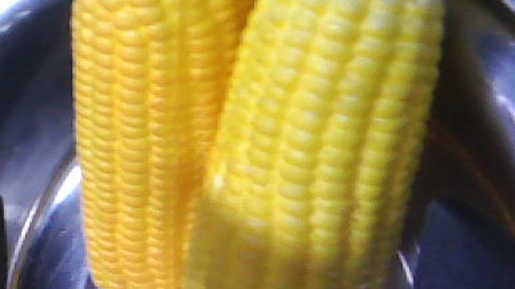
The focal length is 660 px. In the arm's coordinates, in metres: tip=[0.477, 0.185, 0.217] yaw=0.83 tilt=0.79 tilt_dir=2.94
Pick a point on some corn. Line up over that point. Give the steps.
Corn: at (315, 157)
Spot straight below the gripper: (284, 254)
Offset right in the image: about 0.011 m
Offset up in the image: about 0.019 m
Image right, in the arm's axes = (cos(yaw), sin(yaw)) = (cos(0.83), sin(0.83)) = (0.675, 0.738)
Image up, in the arm's axes = (-sin(yaw), cos(yaw)) = (-0.738, 0.675)
Move = offset right * image right + offset up * image up = 0.011 * (0.675, 0.738) + 0.019 * (-0.738, 0.675) = (-0.007, 0.021) m
New position = tip + move = (0.477, 0.185) + (-0.007, 0.021) = (0.470, 0.206) m
Distance to move = sqrt((-0.007)^2 + 0.021^2) = 0.022 m
Lined up before the move (within 0.02 m)? 0.022 >= 0.02, so no
